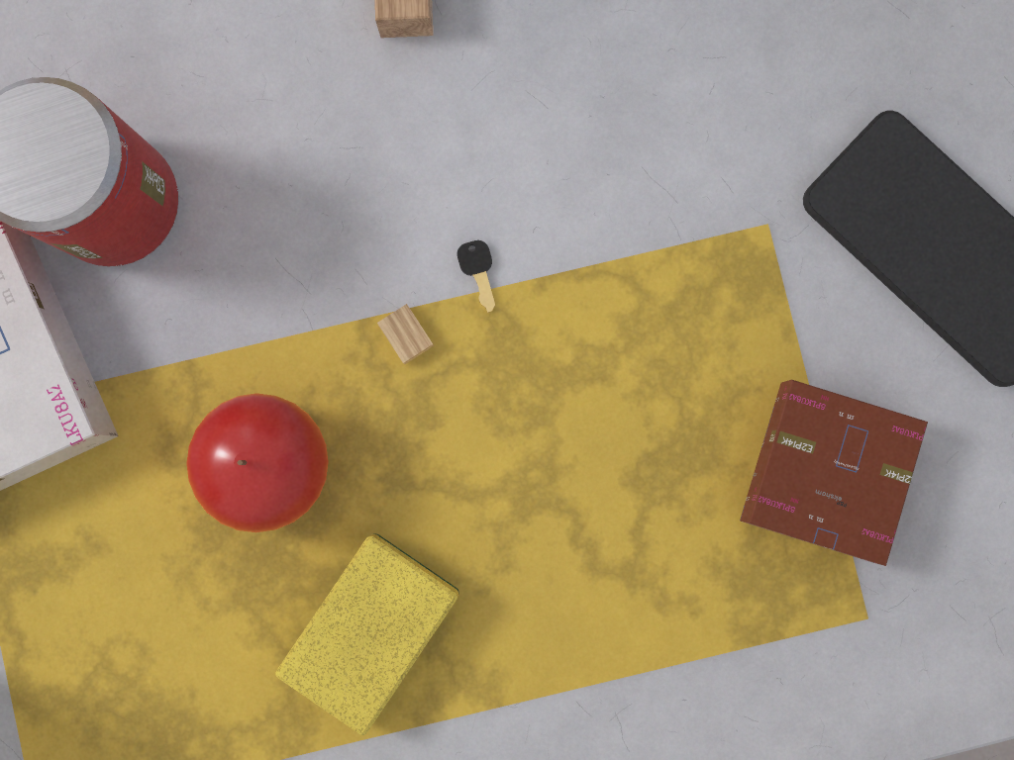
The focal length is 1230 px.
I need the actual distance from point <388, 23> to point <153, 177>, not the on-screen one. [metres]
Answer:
0.152 m
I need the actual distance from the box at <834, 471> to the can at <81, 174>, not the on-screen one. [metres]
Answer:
0.403 m
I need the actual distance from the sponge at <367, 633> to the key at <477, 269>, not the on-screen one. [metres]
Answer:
0.204 m
